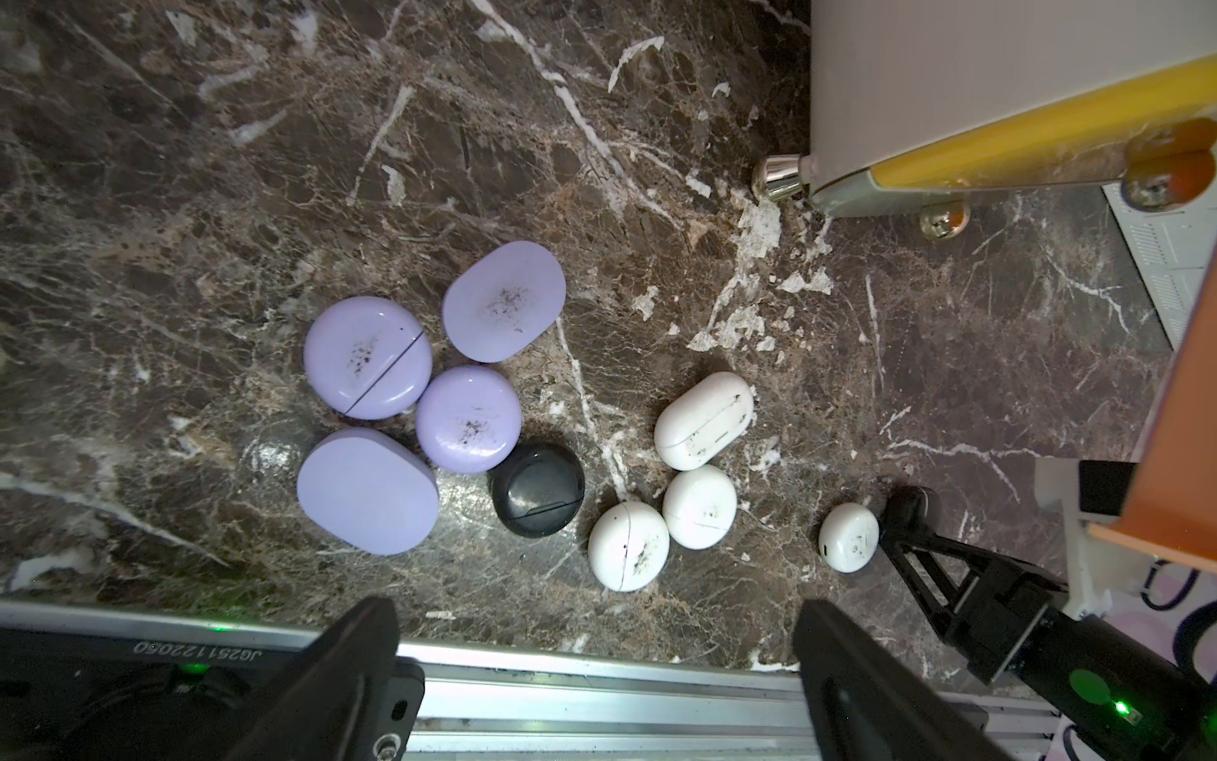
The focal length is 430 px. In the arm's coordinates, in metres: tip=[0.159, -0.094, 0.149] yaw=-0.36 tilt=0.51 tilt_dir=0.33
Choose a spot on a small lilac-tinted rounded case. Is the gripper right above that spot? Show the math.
Small lilac-tinted rounded case: at (466, 416)
Where the gripper would land: (495, 456)
Gap right in the picture ≈ -0.013 m
Gap up in the picture ≈ 0.020 m
Picture right, in the arm's axes = (cos(yaw), sin(yaw)) = (cos(-0.36), sin(-0.36)) = (0.936, -0.352)
Picture up, in the arm's axes = (-sin(yaw), cos(yaw)) = (0.352, 0.936)
Move = gap right * picture right + gap up * picture up = -0.013 * (0.936, -0.352) + 0.020 * (0.352, 0.936) = (-0.005, 0.023) m
Target = tip + move = (0.159, -0.094) + (-0.005, 0.023) = (0.154, -0.071) m
Distance to move = sqrt((-0.005)^2 + 0.023^2) = 0.024 m
Lined up (within 0.02 m)? 0.024 >= 0.02, so no
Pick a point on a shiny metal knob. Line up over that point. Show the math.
Shiny metal knob: at (944, 217)
Where the gripper would land: (495, 456)
Gap right in the picture ≈ 0.235 m
Gap up in the picture ≈ 0.110 m
Picture right, in the arm's axes = (cos(yaw), sin(yaw)) = (cos(-0.36), sin(-0.36)) = (0.936, -0.352)
Picture up, in the arm's axes = (-sin(yaw), cos(yaw)) = (0.352, 0.936)
Move = gap right * picture right + gap up * picture up = 0.235 * (0.936, -0.352) + 0.110 * (0.352, 0.936) = (0.259, 0.020) m
Target = tip + move = (0.159, -0.094) + (0.259, 0.020) = (0.418, -0.074) m
Distance to move = sqrt(0.259^2 + 0.020^2) = 0.260 m
Already lined up (within 0.02 m)? 0.260 >= 0.02, so no
